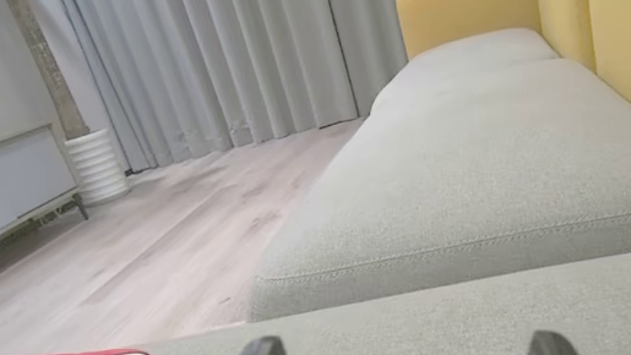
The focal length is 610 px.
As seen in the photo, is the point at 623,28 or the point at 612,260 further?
the point at 623,28

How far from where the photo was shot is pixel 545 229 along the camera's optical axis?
1.961 feet

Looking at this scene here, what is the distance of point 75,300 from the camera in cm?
201.2

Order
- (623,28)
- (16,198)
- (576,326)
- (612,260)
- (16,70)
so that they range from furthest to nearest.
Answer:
(16,70), (16,198), (623,28), (612,260), (576,326)

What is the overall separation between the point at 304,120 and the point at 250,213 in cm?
176.4

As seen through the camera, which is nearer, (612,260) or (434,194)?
(612,260)

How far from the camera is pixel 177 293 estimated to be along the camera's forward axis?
176.7 cm

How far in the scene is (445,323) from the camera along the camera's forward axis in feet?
1.230

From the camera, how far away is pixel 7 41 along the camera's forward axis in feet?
12.149

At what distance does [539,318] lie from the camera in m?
0.344

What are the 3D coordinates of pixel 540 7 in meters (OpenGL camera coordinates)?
(0.923, 0.690, -2.548)

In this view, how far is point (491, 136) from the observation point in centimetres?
87.6

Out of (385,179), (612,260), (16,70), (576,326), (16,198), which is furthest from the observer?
(16,70)

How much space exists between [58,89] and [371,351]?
356.8 cm

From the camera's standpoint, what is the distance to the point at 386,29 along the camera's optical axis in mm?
3825

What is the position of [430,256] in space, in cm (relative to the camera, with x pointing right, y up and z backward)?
(12.2, -8.2, -63.2)

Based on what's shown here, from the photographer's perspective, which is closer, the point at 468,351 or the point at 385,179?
the point at 468,351

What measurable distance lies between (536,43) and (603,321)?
1.864 metres

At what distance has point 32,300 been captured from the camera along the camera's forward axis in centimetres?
216.0

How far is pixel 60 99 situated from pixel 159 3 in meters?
0.894

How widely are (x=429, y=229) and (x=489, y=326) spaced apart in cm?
30.3

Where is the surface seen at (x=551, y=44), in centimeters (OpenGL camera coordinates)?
(81.9, 46.0, -213.3)

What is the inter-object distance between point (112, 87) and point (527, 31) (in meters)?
2.819
